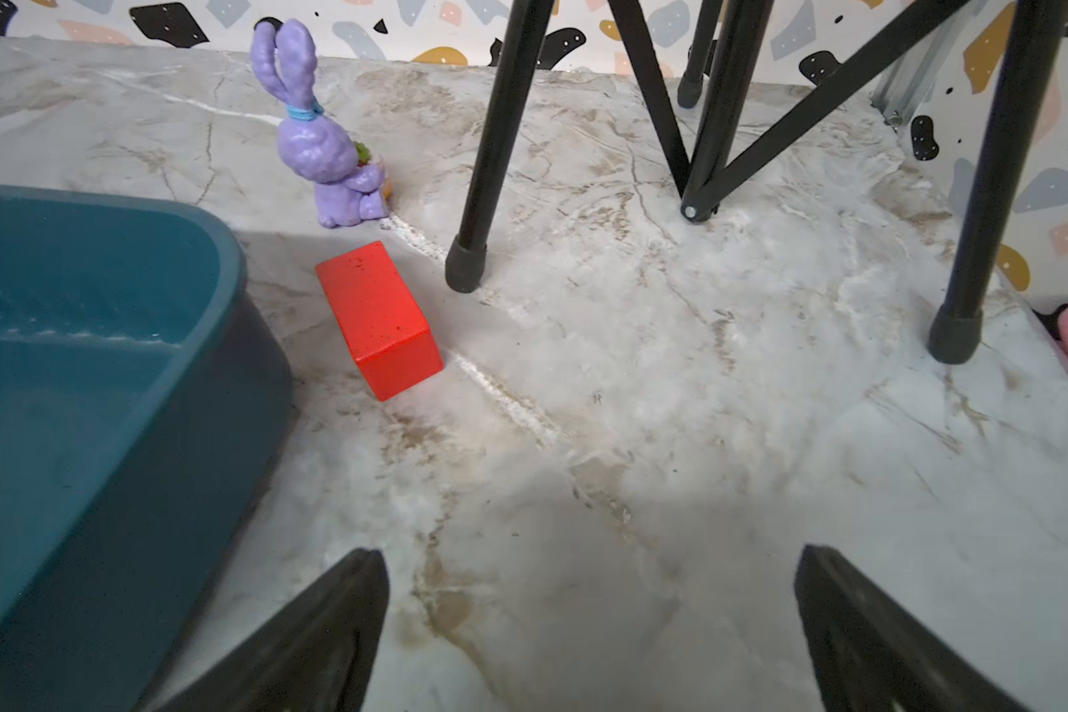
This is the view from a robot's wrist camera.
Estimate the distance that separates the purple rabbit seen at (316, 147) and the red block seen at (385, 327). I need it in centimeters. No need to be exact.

10 centimeters

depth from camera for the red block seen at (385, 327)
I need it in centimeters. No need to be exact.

17 centimeters

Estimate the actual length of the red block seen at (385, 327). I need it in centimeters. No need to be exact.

6 centimeters

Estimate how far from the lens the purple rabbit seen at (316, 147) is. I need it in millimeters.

207 millimeters

